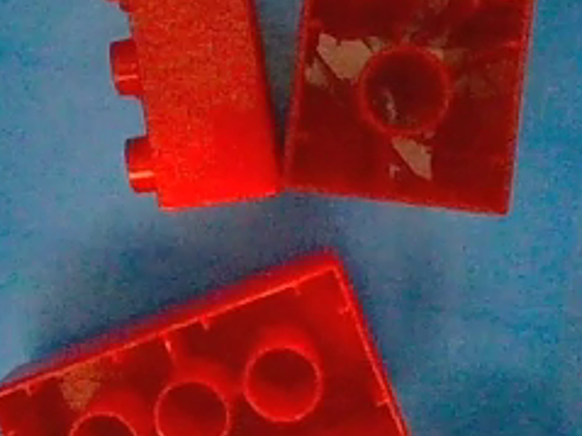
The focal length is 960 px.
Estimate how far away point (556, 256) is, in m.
0.171
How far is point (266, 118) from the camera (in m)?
0.144
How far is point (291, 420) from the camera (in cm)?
15.1
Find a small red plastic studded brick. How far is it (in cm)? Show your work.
Position in the image: (407, 81)
Edge pixels: (298, 75), (521, 103)
Size in the image = √((521 − 298)² + (103 − 75)²) = 225 px
Real size ≈ 3.2 cm
Distance = focal length × real size / size in the image = 960 × 3.2 / 225 = 13.7 cm
